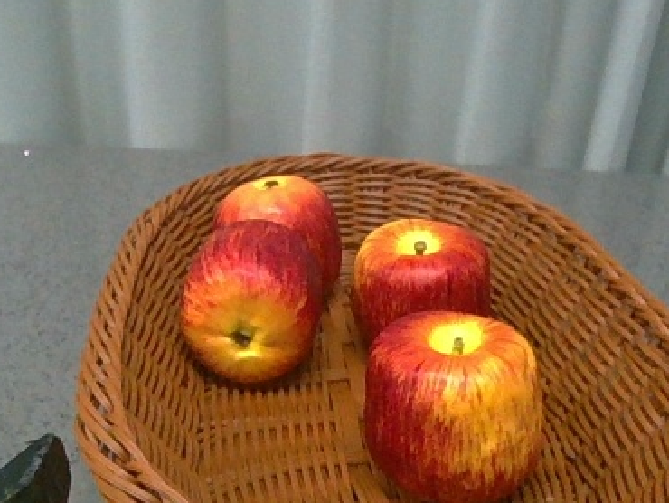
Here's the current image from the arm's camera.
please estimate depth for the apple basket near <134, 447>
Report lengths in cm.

21.4

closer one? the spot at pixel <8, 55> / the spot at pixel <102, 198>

spot at pixel <102, 198>

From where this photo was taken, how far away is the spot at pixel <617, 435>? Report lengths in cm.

29.0

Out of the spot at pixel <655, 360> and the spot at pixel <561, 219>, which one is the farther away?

spot at pixel <561, 219>

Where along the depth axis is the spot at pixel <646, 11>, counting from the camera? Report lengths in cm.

62.9

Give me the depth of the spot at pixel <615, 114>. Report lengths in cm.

66.9

